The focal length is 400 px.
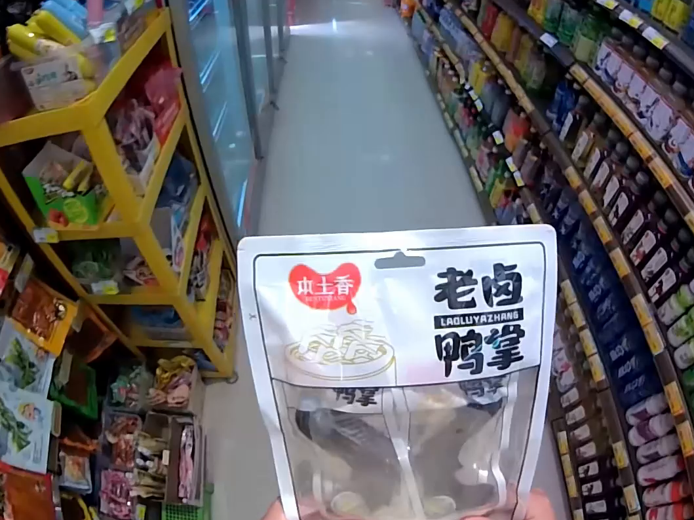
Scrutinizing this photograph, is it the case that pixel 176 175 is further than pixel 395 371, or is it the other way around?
pixel 176 175

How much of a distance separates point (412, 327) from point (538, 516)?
0.650 ft

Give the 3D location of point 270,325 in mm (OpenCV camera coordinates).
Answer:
(-46, 39, 238)

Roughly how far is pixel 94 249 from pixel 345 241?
0.94 m

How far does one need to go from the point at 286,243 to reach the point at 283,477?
6.84 inches

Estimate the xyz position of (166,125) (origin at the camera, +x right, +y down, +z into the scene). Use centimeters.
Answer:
(-46.8, -33.5, 91.6)

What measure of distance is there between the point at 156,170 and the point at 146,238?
169 mm

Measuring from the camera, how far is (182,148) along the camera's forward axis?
3.792ft

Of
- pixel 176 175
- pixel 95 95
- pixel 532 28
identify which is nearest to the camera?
pixel 95 95

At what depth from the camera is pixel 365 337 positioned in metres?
0.23

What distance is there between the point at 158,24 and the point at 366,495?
983 millimetres

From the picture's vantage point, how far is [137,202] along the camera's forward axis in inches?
29.84

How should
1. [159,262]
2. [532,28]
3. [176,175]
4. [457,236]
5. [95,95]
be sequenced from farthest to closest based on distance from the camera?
[532,28] > [176,175] > [159,262] > [95,95] > [457,236]

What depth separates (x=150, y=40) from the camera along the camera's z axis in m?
0.73

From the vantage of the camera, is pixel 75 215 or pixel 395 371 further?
pixel 75 215

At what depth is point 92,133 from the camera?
565 mm

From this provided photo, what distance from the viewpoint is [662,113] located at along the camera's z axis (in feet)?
2.42

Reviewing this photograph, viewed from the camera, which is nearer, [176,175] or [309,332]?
[309,332]

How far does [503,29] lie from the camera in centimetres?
154.3

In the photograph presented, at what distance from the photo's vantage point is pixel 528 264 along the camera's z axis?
0.738ft

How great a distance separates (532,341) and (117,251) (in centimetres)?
100.1

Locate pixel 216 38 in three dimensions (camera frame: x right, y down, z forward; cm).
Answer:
(-56.3, -90.6, 142.6)

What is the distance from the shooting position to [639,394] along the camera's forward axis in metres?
0.88
